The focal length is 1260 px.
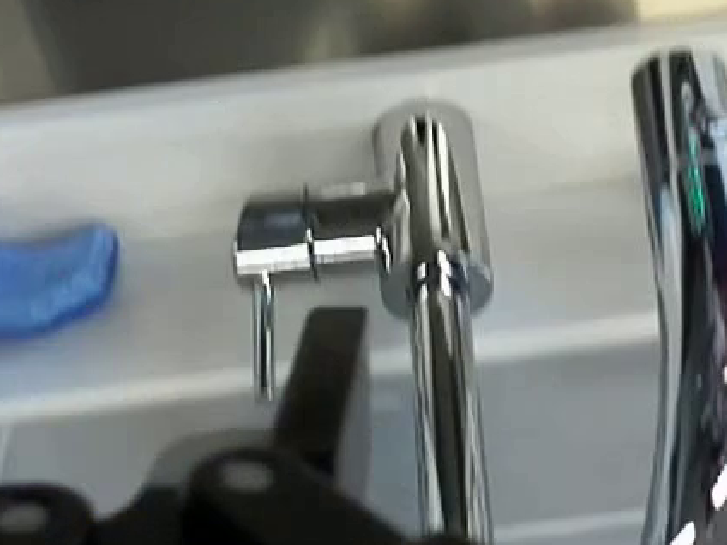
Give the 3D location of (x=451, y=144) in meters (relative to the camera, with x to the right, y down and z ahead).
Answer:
(0.046, -0.066, 0.640)

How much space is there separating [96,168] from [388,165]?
0.512 ft

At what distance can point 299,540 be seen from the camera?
10.7 centimetres

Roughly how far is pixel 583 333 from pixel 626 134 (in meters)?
0.111

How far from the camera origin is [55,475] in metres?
0.650

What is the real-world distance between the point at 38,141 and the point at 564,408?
11.89 inches

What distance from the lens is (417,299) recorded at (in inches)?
22.93

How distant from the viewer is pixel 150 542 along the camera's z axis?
11.6 centimetres

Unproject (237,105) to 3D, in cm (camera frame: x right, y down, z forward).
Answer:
(-6.3, -8.5, 64.1)

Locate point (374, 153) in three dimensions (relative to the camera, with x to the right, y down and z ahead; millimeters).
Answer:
(7, -63, 660)

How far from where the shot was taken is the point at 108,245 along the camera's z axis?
2.303 feet

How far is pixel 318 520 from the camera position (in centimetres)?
11.1

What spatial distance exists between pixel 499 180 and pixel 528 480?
0.558 ft

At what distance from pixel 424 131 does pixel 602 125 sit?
0.314 ft

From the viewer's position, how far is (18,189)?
0.691 m

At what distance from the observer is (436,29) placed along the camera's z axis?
713 mm

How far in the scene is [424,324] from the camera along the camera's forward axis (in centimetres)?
57.4
